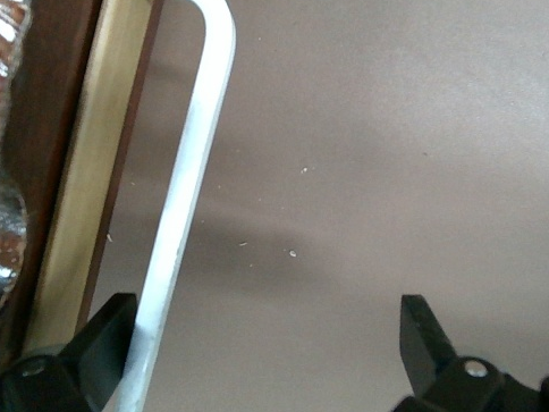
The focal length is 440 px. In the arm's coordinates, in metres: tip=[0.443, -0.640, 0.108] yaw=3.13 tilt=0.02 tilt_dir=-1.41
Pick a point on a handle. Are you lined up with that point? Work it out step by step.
Handle: pixel (200, 124)
Spot straight below the gripper: (283, 238)
Gap right in the image ≈ -0.016 m
Gap up in the image ≈ 0.073 m
Image right, in the arm's axes = (cos(yaw), sin(yaw)) = (cos(3.13), sin(3.13)) = (-1.000, 0.012)
Image up, in the arm's axes = (-sin(yaw), cos(yaw)) = (-0.012, -1.000)
Move = gap right × image right + gap up × image up = -0.016 × (-1.000, 0.012) + 0.073 × (-0.012, -1.000) = (0.015, -0.073) m
Goal = tip + move = (0.443, -0.640) + (0.015, -0.073) = (0.458, -0.713) m
Distance to move = √(0.015² + (-0.073)²) = 0.075 m
Lined up (within 0.02 m)? 0.075 ≥ 0.02, so no
